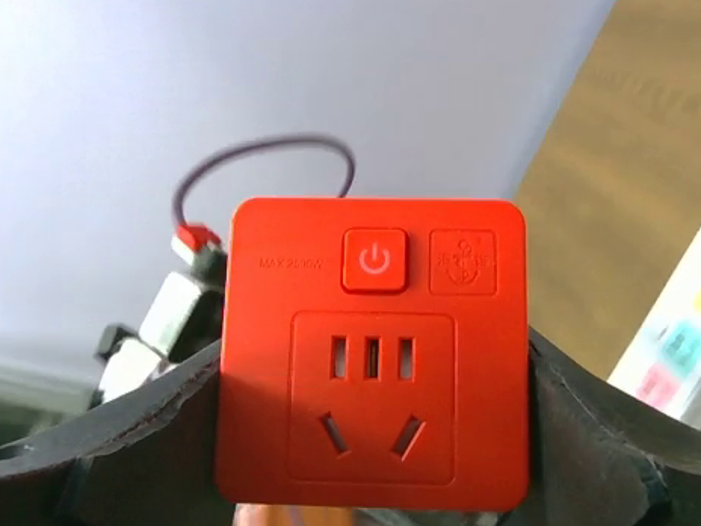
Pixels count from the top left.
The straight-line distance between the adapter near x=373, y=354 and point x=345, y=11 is 69.1 centimeters.
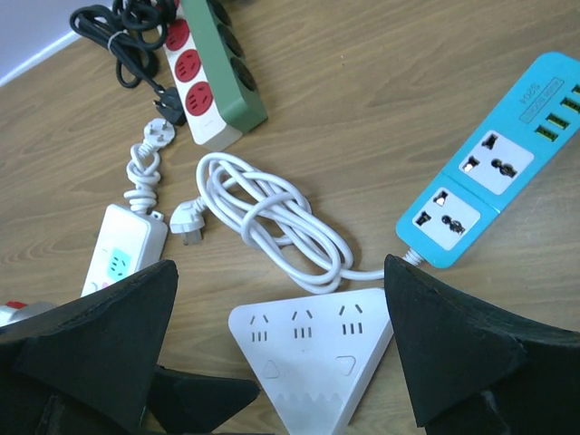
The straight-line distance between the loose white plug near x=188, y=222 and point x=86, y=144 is 25.3 centimeters.
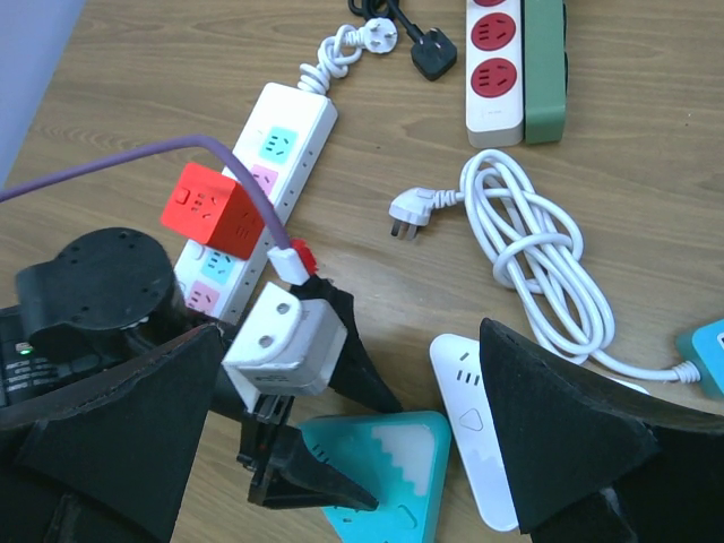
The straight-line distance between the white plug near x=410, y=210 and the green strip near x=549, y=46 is 16.4 centimeters.
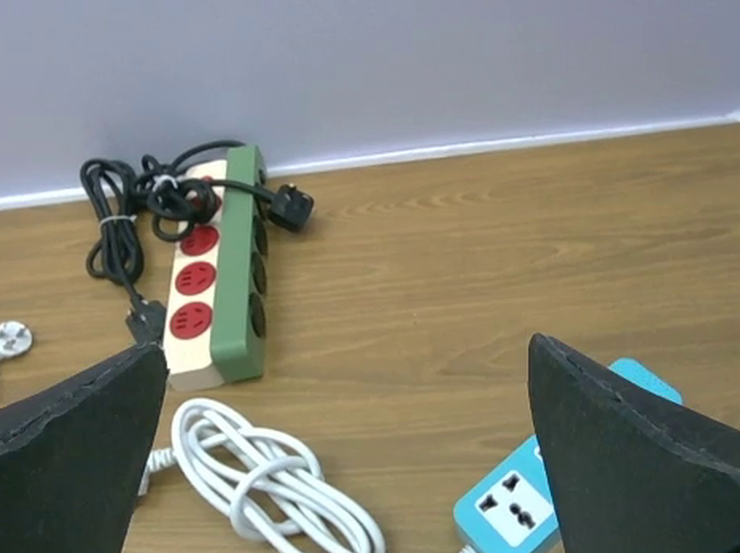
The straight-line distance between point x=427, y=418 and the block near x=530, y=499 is 10.0 centimeters.
